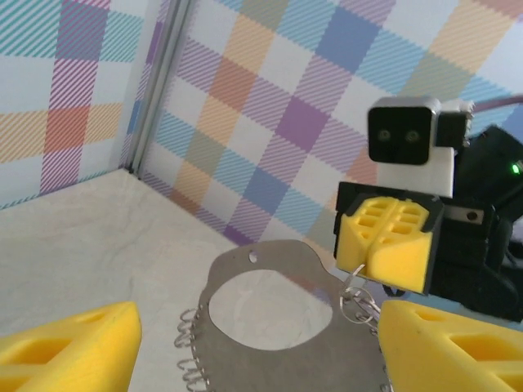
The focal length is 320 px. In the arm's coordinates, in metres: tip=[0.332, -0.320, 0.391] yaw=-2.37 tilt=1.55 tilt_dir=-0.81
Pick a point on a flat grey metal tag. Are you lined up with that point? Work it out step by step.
Flat grey metal tag: at (286, 260)
Going straight down, the gripper lands: below the image
Error right in the image ~ 0.033 m
Error up in the image ~ 0.084 m
Image right, in the arm's axes = (cos(yaw), sin(yaw)) = (cos(-2.37), sin(-2.37)) = (-0.717, -0.697)
Image up, in the arm's axes = (-sin(yaw), cos(yaw)) = (0.697, -0.717)
Move = error right * image right + error up * image up = 0.033 * (-0.717, -0.697) + 0.084 * (0.697, -0.717) = (0.035, -0.083) m
Target = tip + move = (0.332, -0.320) + (0.035, -0.083) = (0.367, -0.403) m
Distance to move = sqrt(0.035**2 + (-0.083)**2) = 0.090 m
Lined up (within 0.02 m)? 0.090 >= 0.02, so no
